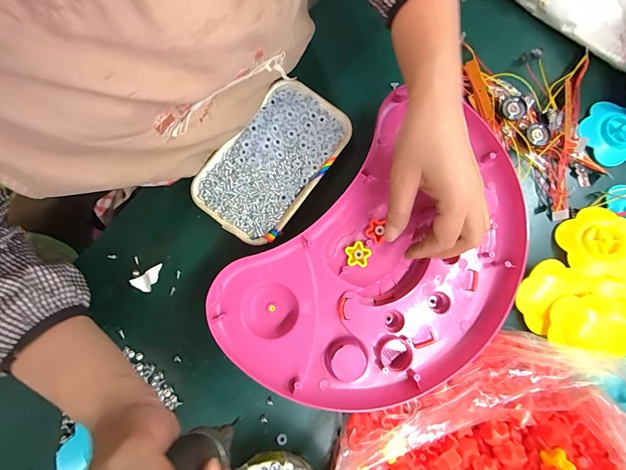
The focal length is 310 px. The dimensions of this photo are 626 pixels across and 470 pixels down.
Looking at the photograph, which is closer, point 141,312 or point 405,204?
point 405,204

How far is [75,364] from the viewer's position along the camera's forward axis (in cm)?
22.7

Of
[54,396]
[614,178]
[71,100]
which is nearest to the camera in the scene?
[71,100]

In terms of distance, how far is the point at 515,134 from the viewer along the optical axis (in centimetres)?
35.6

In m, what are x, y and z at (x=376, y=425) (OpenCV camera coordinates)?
(0.063, 0.188, 0.305)

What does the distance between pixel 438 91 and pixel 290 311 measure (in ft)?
0.789

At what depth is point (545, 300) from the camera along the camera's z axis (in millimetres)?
341

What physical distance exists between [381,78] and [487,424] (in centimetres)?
39.5

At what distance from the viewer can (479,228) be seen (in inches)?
10.27

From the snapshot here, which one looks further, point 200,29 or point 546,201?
point 546,201

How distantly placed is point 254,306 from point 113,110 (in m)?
0.211

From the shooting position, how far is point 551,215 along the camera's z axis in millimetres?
363

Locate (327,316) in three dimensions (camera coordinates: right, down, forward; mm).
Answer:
(14, 80, 304)

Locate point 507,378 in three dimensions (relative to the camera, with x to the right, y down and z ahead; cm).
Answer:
(18.5, 13.6, 29.3)

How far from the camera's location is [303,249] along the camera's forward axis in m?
0.312

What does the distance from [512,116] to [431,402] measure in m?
0.327

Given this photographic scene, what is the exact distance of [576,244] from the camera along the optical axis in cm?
34.6

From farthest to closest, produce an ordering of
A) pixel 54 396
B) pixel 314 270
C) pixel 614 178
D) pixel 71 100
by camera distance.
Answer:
pixel 614 178
pixel 314 270
pixel 54 396
pixel 71 100

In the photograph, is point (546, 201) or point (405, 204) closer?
point (405, 204)

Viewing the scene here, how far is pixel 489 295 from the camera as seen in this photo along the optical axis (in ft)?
1.029

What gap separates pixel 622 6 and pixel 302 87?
38.1cm

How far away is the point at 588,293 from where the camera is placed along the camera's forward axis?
33.3cm

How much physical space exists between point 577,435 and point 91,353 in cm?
43.6
